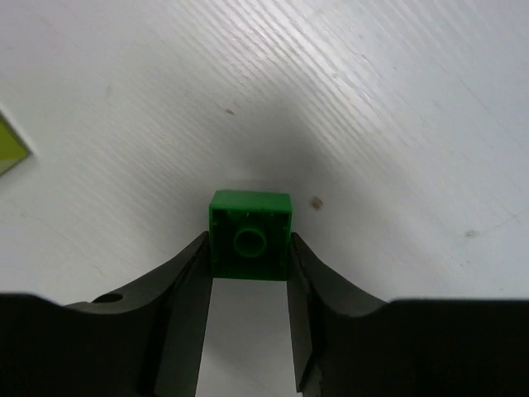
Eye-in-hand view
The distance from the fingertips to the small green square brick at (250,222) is 22 mm.
